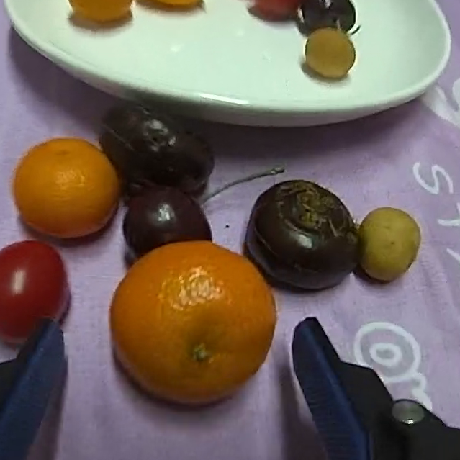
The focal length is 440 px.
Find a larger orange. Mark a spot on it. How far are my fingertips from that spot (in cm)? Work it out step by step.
Where the fingertips would meet: at (176, 325), depth ≈ 13.1 cm
Larger orange: at (195, 310), depth ≈ 10.4 cm
Forward = object depth - fingertip depth = 10.4 - 13.1 = -2.7 cm
Right of the fingertips ≈ 0.5 cm
Down from the fingertips ≈ -1.1 cm
Distance = sqrt(forward^2 + right^2 + down^2) = sqrt((-2.7)^2 + 0.5^2 + (-1.1)^2) = 3.0 cm
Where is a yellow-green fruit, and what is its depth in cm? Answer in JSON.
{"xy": [386, 235], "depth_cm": 14.0}
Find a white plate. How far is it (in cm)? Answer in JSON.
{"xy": [214, 63], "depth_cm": 21.0}
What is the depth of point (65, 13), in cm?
22.7
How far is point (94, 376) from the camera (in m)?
0.129
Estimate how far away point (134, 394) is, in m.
0.127
